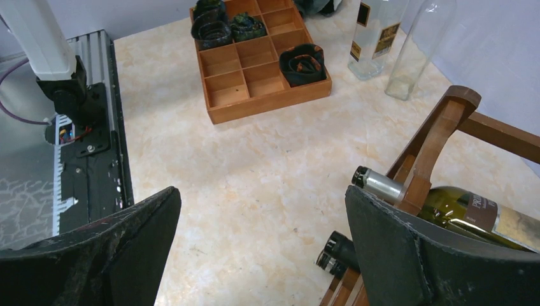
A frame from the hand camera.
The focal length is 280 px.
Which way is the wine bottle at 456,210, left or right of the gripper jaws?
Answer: Measured against the claw, the wine bottle at 456,210 lies right.
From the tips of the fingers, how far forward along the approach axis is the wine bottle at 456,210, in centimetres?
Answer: The gripper's remaining advance to be level with the wine bottle at 456,210 is 6.1 centimeters.
